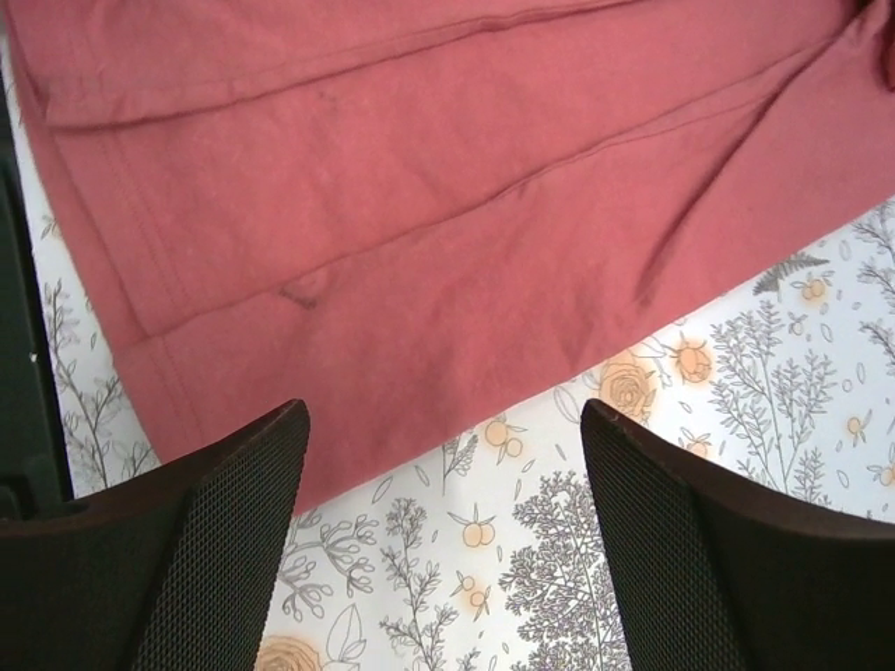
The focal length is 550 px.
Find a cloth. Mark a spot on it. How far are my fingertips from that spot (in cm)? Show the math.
Where the fingertips would meet: at (442, 412), depth: about 14.9 cm
Cloth: at (322, 203), depth: about 23.1 cm
Forward = object depth - fingertip depth = 23.1 - 14.9 = 8.2 cm
Right of the fingertips: about -5.2 cm
Down from the fingertips: about -7.7 cm
Distance = sqrt(forward^2 + right^2 + down^2) = sqrt(8.2^2 + (-5.2)^2 + (-7.7)^2) = 12.4 cm
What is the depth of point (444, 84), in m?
0.241
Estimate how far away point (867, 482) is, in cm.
29.6
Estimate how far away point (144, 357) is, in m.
0.217
